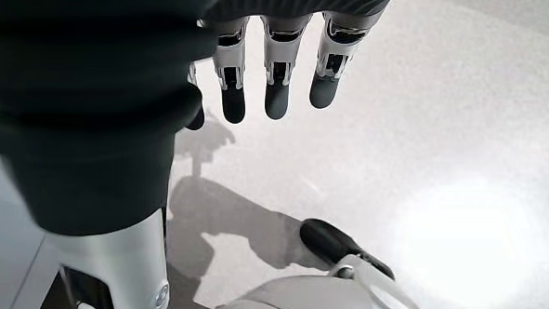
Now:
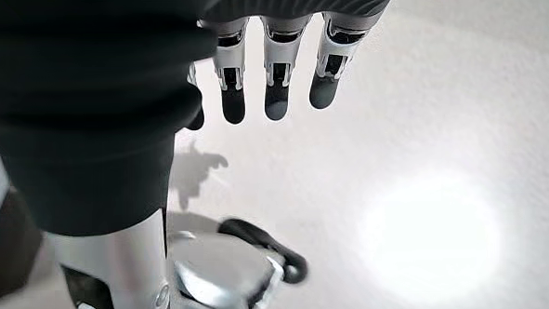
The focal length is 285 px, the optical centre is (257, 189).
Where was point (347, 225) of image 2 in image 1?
[437, 243]
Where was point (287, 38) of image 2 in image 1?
on the gripper
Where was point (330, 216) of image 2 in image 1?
[418, 231]
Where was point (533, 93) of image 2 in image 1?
out of view
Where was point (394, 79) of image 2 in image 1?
[514, 95]
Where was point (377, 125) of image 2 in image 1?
[487, 143]
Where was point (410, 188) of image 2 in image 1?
[513, 216]
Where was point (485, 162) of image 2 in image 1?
out of view
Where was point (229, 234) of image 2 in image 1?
[312, 234]
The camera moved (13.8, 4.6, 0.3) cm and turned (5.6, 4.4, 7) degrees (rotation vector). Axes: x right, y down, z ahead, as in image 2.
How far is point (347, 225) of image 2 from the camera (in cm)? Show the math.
Same point in image 1: (437, 243)
Lens distortion: small
With the camera's turn undone = (437, 243) rotated by (-5.6, -4.4, -7) degrees = (418, 249)
Disparity in x = 418 - 347 = 71 px
Pixels from centre = 418 - 257 = 161 px
Depth = (focal length * move right - pixels from centre * move ahead) / disparity = (285 * 13.8 - 161 * 0.3) / 71 = (3933 - 48.3) / 71 = 3884.7 / 71 = 54.7 cm
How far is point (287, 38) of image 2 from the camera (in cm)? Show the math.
Same point in image 1: it moves with the camera, so can't triangulate
Estimated depth ~ 12.7 cm
